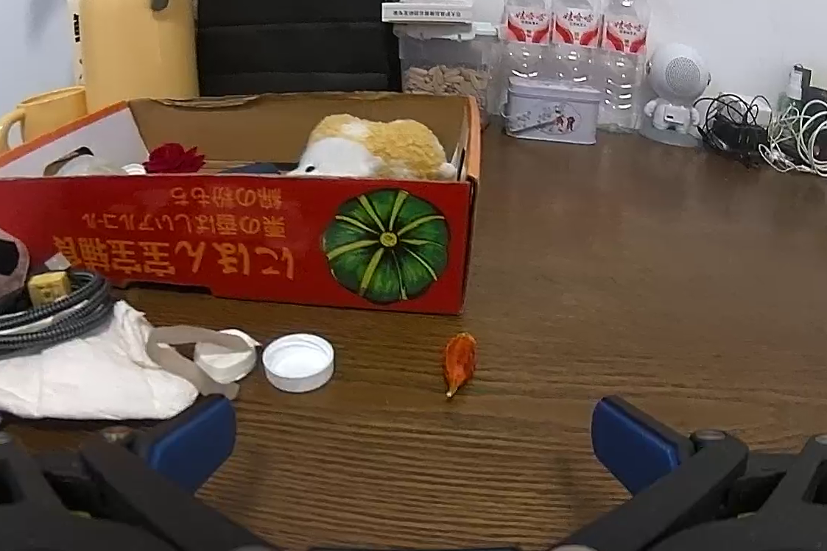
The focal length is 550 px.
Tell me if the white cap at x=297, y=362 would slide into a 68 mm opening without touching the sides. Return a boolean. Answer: True
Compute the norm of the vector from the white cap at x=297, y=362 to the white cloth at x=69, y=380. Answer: 97 mm
